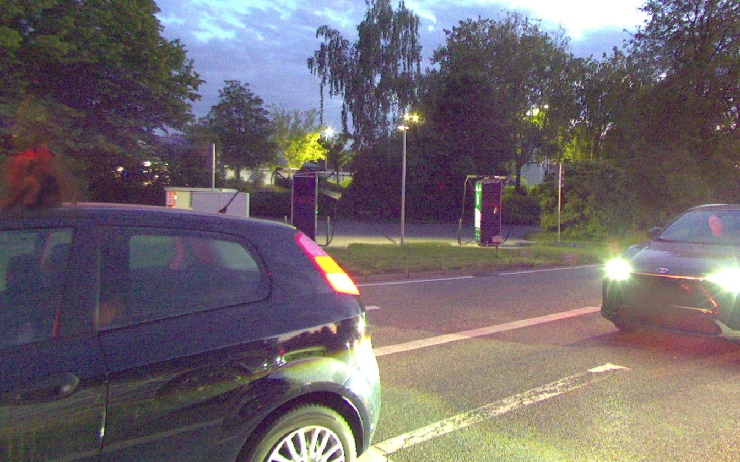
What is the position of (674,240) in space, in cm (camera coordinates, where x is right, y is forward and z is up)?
(376, 647, -12)

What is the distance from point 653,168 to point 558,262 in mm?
16281

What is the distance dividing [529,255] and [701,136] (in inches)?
803

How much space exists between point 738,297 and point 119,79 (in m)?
21.1

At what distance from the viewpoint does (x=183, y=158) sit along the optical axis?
36890 millimetres

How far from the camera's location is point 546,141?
43244mm

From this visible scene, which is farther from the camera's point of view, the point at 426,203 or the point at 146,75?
the point at 426,203

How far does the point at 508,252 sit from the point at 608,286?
9.86m

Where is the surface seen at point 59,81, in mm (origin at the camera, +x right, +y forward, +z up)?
(-14099, 25967, 6609)

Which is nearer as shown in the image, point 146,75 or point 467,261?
point 467,261

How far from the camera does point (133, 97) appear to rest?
67.2 ft

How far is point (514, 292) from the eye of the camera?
9.65 metres

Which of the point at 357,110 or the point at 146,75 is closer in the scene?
the point at 146,75

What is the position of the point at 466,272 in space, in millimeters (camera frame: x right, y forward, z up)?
(2229, 12364, -924)

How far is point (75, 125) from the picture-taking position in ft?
77.8

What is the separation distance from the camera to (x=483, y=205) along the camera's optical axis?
1807 centimetres

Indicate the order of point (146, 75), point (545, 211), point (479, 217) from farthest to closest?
point (545, 211), point (146, 75), point (479, 217)

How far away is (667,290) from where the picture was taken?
5.60 meters

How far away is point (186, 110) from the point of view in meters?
24.6

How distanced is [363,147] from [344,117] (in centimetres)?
255

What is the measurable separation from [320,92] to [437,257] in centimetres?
2326

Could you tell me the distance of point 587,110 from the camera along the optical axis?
60.6 metres

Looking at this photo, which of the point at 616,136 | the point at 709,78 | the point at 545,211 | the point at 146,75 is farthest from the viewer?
the point at 616,136
